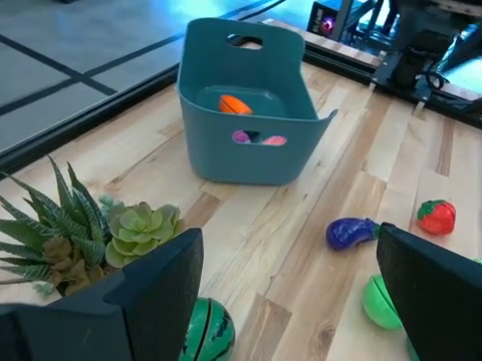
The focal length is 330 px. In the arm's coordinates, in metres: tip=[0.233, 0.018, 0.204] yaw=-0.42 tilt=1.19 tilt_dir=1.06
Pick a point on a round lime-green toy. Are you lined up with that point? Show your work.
Round lime-green toy: pixel (379, 307)
Spot straight below the gripper: below the image
Offset right in the image ≈ 0.144 m
Offset up in the image ≈ 0.078 m
Image right, in the arm's axes = (cos(yaw), sin(yaw)) = (cos(-0.42), sin(-0.42)) = (0.913, -0.408)
Image up, in the arm's axes = (-sin(yaw), cos(yaw)) = (0.408, 0.913)
Move = offset right × image right + offset up × image up = 0.144 × (0.913, -0.408) + 0.078 × (0.408, 0.913) = (0.163, 0.012) m
Target = tip + move = (0.233, 0.018) + (0.163, 0.012) = (0.396, 0.030) m
Length of the move = √(0.163² + 0.012²) = 0.163 m
Lined up (within 0.02 m)? 0.163 ≥ 0.02, so no
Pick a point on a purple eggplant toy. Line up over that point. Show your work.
Purple eggplant toy: pixel (349, 231)
Spot straight below the gripper: below the image
Offset right in the image ≈ 0.134 m
Offset up in the image ≈ 0.168 m
Image right, in the arm's axes = (cos(yaw), sin(yaw)) = (cos(-0.42), sin(-0.42)) = (0.913, -0.408)
Image up, in the arm's axes = (-sin(yaw), cos(yaw)) = (0.408, 0.913)
Move = offset right × image right + offset up × image up = 0.134 × (0.913, -0.408) + 0.168 × (0.408, 0.913) = (0.191, 0.099) m
Target = tip + move = (0.233, 0.018) + (0.191, 0.099) = (0.424, 0.117) m
Length of the move = √(0.191² + 0.099²) = 0.215 m
Lined up before the move (within 0.02 m)? 0.215 ≥ 0.02, so no
